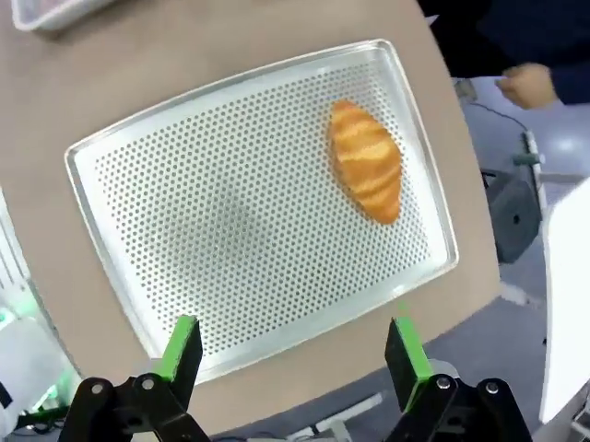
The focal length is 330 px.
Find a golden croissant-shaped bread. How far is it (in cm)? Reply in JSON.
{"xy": [367, 172], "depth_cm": 33.7}
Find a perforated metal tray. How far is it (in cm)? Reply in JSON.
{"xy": [230, 221], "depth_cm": 35.6}
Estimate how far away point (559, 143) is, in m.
1.572
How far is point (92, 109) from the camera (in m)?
0.310
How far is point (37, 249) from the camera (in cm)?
31.2
